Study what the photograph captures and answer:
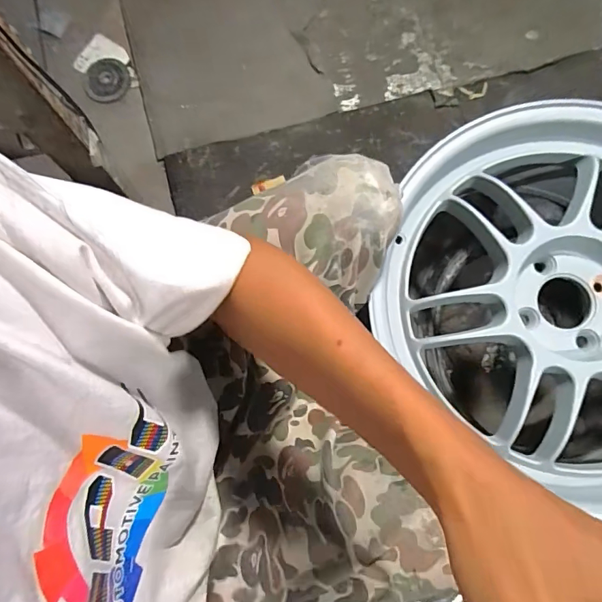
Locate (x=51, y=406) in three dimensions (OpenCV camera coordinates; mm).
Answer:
(-139, 58, 246)

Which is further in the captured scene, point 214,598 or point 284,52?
point 284,52

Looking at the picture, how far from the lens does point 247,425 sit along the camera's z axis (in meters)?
0.449

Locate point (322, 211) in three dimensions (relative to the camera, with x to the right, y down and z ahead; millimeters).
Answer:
(20, -83, 409)

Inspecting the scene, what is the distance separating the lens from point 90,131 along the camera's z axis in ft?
2.052

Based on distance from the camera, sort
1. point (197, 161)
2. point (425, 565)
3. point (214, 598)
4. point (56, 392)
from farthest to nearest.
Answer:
point (197, 161) > point (214, 598) > point (425, 565) > point (56, 392)

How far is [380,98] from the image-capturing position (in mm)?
930

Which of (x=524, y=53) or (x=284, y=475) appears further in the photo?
(x=524, y=53)

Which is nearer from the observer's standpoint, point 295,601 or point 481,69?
point 295,601

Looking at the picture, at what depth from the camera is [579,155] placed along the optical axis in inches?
21.43

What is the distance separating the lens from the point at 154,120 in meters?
0.921

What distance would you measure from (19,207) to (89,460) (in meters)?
0.172

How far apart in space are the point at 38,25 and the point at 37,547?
112.7cm

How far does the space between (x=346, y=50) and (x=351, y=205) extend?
707mm

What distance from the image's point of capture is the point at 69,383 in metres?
0.236

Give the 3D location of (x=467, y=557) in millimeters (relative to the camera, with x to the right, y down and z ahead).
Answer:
(62, 96, 166)

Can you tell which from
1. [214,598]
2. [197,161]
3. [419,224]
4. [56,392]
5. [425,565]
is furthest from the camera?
[197,161]

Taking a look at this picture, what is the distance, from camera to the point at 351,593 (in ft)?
1.225

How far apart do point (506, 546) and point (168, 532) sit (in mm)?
305

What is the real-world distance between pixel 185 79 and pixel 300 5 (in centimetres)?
31.0

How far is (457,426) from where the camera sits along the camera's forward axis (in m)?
0.203

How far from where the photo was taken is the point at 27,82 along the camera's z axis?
465 mm

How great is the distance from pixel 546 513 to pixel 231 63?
1.036 meters
